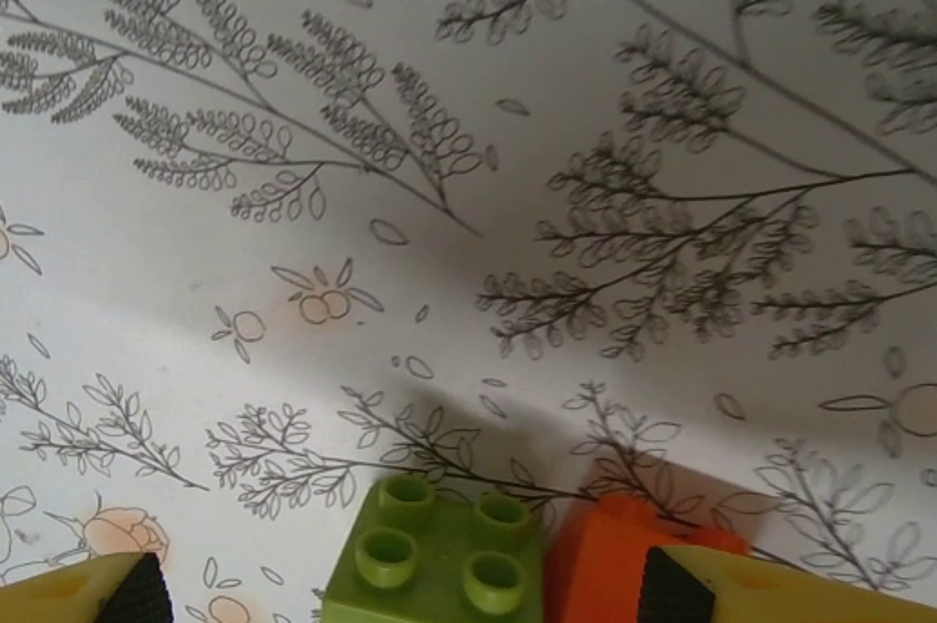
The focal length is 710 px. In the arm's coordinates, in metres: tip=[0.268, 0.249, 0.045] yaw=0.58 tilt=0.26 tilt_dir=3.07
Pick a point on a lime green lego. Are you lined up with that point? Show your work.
Lime green lego: pixel (434, 616)
Where the gripper would land: (431, 498)
Offset right in the image: about 0.003 m
Offset up in the image: about -0.008 m
Image right, in the arm's axes = (cos(yaw), sin(yaw)) = (cos(0.58), sin(0.58)) = (0.836, 0.548)
Image up, in the arm's axes = (-sin(yaw), cos(yaw)) = (-0.548, 0.836)
Move = offset right * image right + offset up * image up = 0.003 * (0.836, 0.548) + (-0.008) * (-0.548, 0.836) = (0.007, -0.005) m
Goal = tip + move = (0.268, 0.249) + (0.007, -0.005) = (0.275, 0.244) m
Distance to move = sqrt(0.007^2 + (-0.005)^2) = 0.009 m
Lined up (within 0.02 m)? 0.009 < 0.02, so yes
